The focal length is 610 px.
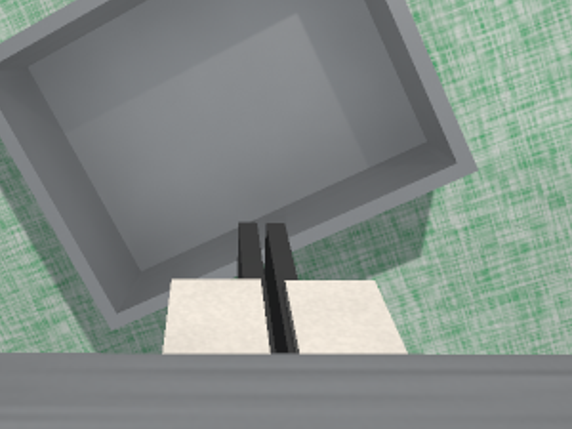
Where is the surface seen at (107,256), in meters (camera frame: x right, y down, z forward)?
(-0.075, 0.018, 0.252)

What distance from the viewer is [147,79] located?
0.26 metres

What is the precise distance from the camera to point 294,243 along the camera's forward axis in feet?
0.76

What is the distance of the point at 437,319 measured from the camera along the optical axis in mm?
293

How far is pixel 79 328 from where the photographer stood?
0.960ft

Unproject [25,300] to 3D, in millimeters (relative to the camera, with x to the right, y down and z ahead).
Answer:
(-127, 42, 288)

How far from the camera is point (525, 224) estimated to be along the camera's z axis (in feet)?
0.92

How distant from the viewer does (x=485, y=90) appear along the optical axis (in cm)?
26.3

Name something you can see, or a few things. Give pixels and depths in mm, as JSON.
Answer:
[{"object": "tray", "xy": [225, 96], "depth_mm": 259}]

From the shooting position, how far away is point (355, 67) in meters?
0.26

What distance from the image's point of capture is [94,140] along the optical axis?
0.863 feet
